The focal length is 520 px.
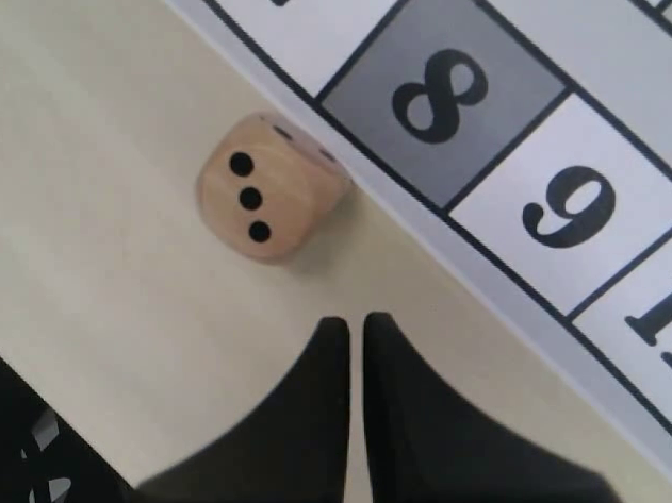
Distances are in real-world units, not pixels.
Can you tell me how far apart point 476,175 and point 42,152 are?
12.4cm

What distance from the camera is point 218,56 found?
14.0 centimetres

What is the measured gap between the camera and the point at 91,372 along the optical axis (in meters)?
0.172

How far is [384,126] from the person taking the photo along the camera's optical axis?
0.141 metres

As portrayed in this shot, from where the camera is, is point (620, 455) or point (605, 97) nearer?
point (605, 97)

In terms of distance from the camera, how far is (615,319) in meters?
0.148

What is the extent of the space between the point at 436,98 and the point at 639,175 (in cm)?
5.6

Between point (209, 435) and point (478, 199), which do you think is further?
point (209, 435)

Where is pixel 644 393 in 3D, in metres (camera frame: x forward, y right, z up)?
(0.153, 0.088, -0.041)

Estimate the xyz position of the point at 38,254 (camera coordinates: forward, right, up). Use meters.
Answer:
(0.162, -0.091, -0.001)

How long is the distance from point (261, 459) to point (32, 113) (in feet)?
0.436

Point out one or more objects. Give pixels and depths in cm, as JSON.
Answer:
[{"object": "die", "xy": [273, 188], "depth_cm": 12.1}]

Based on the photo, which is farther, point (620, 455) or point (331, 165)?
point (620, 455)

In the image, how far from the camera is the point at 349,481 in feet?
0.581

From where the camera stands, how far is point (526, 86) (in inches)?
5.28

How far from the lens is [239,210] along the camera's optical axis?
124 millimetres

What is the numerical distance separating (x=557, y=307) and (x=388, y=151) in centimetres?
6.5

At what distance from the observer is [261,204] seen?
123mm
